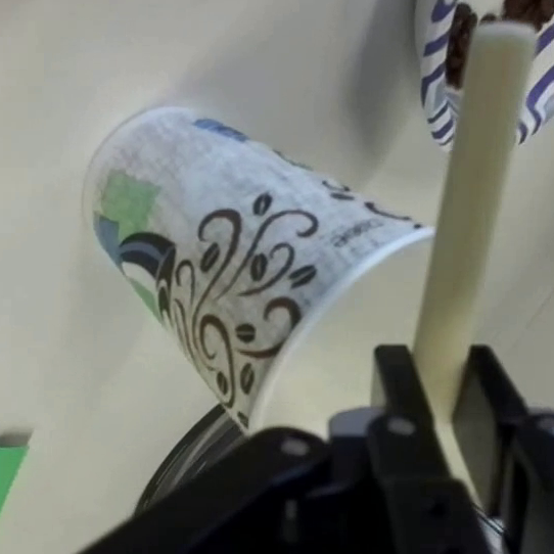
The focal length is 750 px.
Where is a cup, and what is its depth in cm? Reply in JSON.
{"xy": [269, 263], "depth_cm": 19.4}
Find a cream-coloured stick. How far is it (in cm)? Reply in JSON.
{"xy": [500, 58], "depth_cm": 12.7}
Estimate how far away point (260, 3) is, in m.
0.259
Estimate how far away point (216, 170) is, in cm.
22.2
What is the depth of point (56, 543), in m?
0.366
